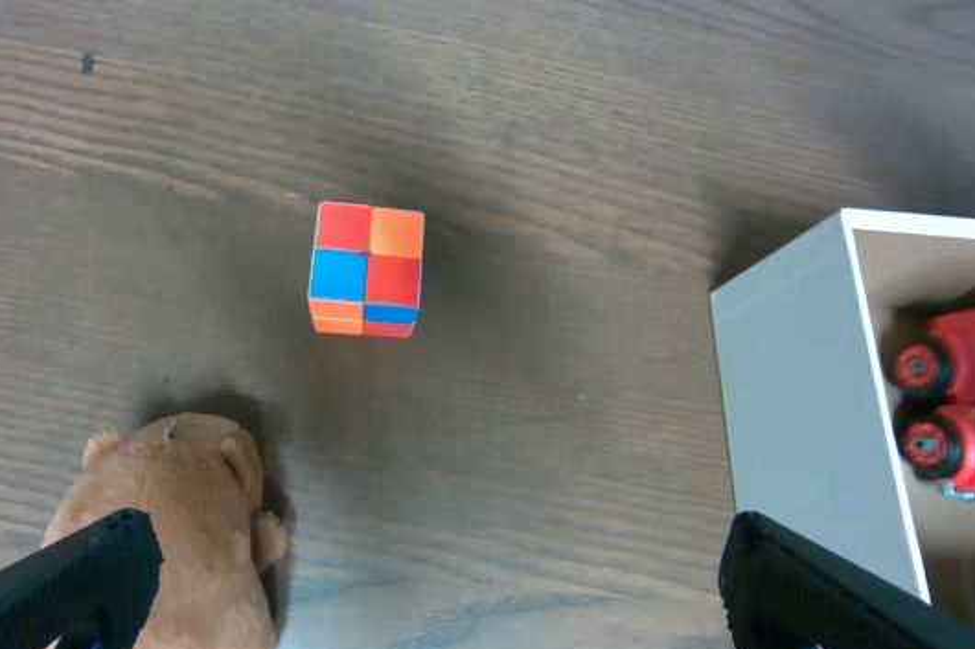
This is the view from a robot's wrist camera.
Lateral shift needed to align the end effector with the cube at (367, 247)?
left 3 centimetres
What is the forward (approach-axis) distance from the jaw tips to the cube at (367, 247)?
19 centimetres
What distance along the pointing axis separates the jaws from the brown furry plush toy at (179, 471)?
10 centimetres
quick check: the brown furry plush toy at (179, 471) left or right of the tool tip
left
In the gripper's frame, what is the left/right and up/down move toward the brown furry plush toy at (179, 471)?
left 9 centimetres, down 7 centimetres
